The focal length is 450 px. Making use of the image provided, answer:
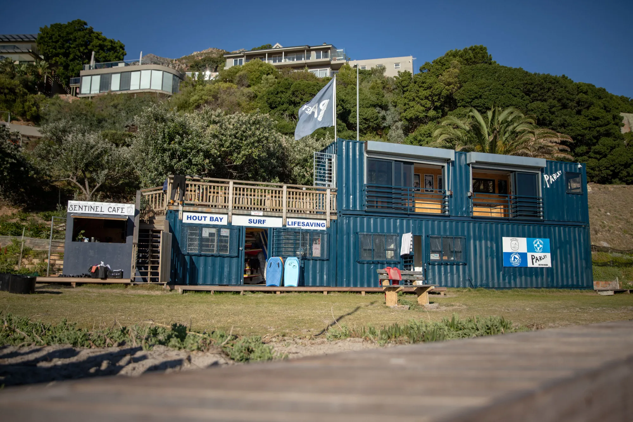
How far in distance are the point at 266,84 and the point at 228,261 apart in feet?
142

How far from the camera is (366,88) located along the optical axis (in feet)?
192

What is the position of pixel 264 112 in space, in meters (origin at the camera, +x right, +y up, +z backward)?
(-5.88, 11.17, -50.97)

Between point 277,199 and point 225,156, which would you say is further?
point 225,156

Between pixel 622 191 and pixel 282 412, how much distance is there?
55584 millimetres

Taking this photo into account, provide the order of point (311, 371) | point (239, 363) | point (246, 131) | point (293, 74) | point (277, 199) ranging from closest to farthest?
point (311, 371) < point (239, 363) < point (277, 199) < point (246, 131) < point (293, 74)

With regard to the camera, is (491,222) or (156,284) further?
(491,222)

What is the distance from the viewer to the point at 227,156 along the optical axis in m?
30.8

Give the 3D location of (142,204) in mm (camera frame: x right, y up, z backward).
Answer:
(-10846, 385, -28141)

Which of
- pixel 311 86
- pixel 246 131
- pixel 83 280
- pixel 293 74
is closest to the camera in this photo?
pixel 83 280

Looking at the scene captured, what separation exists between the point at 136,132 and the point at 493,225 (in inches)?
1519

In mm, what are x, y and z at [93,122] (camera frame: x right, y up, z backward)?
(-23654, 9364, -47938)

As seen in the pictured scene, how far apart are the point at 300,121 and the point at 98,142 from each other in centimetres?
1845

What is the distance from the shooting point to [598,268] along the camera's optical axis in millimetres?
30047

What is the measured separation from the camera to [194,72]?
7069cm

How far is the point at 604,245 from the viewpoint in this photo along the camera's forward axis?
39062mm

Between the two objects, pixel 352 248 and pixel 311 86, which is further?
pixel 311 86

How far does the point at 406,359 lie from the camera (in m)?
1.50

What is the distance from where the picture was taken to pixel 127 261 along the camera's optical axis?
1812cm

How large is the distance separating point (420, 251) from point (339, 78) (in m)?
44.8

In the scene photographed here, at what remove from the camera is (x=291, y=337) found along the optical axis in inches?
282

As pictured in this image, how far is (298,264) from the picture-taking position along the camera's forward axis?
1895 cm

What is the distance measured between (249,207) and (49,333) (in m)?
13.2
